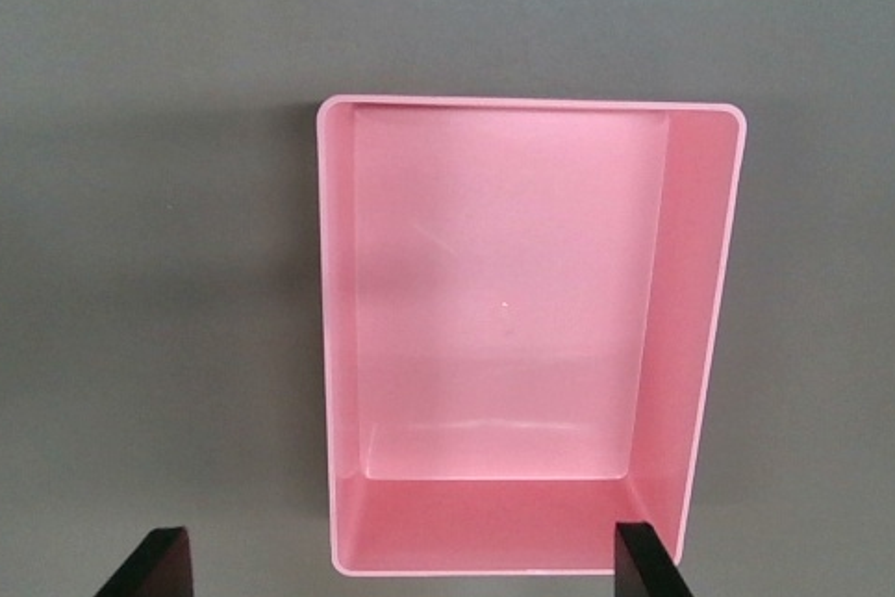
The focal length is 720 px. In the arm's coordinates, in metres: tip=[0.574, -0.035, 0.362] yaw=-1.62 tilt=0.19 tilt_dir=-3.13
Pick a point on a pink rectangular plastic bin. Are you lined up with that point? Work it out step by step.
Pink rectangular plastic bin: pixel (521, 338)
Where the gripper would land: (424, 206)
Gap right in the picture ≈ 0.071 m
Gap up in the picture ≈ -0.103 m
Picture right, in the arm's axes = (cos(yaw), sin(yaw)) = (cos(-1.62), sin(-1.62)) = (-0.049, -0.999)
Picture up, in the arm's axes = (-sin(yaw), cos(yaw)) = (0.999, -0.049)
Move = gap right * picture right + gap up * picture up = 0.071 * (-0.049, -0.999) + (-0.103) * (0.999, -0.049) = (-0.106, -0.066) m
Target = tip + move = (0.574, -0.035) + (-0.106, -0.066) = (0.468, -0.101) m
Distance to move = sqrt((-0.106)^2 + (-0.066)^2) = 0.125 m
Lined up (within 0.02 m)? 0.125 >= 0.02, so no
